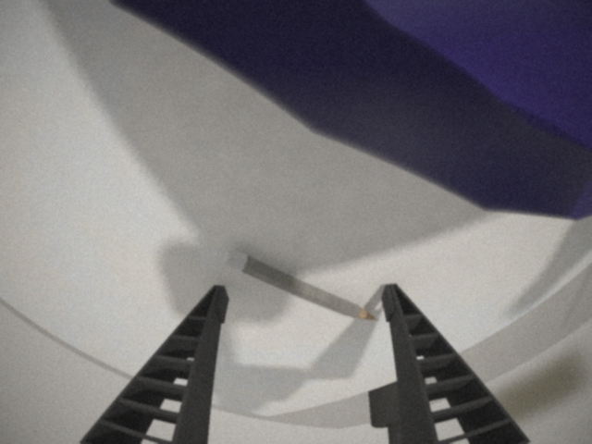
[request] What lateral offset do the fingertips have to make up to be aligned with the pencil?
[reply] It comes to 0.5 cm left.
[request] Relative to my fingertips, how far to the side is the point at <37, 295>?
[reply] Best guess: 23.0 cm left.
